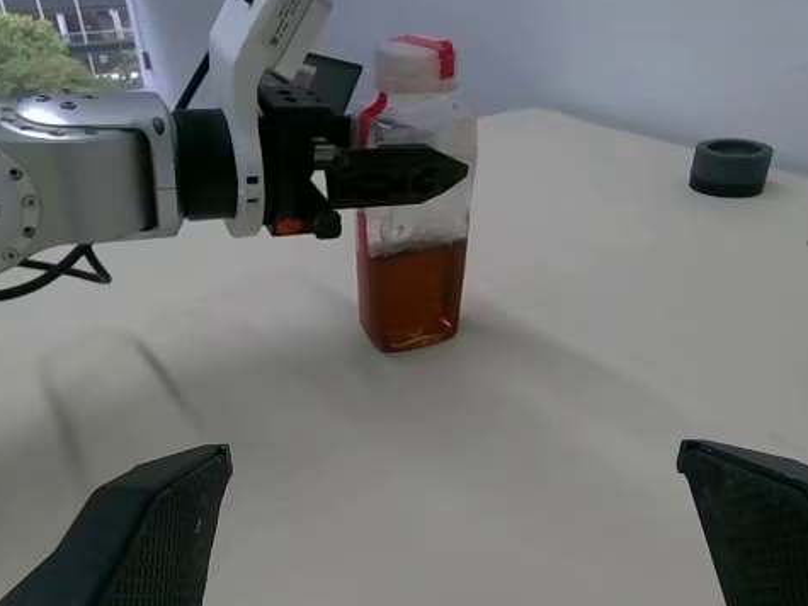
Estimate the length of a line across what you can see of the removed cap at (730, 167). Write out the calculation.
Real size ~ 6.0 cm
Opposite edges: (695, 160), (765, 175)
Size in pixels = sqrt((765 - 695)**2 + (175 - 160)**2) = 72 px
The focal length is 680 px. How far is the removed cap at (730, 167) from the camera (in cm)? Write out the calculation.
Depth = focal length * real size / size in pixels = 680 * 6.0 / 72 = 56.7 cm
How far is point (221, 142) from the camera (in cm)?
30.5
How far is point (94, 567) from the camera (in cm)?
6.5
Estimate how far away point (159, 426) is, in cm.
34.3
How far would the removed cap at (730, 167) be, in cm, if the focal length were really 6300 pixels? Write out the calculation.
Depth = focal length * real size / size in pixels = 6300 * 6.0 / 72 = 525.0 cm
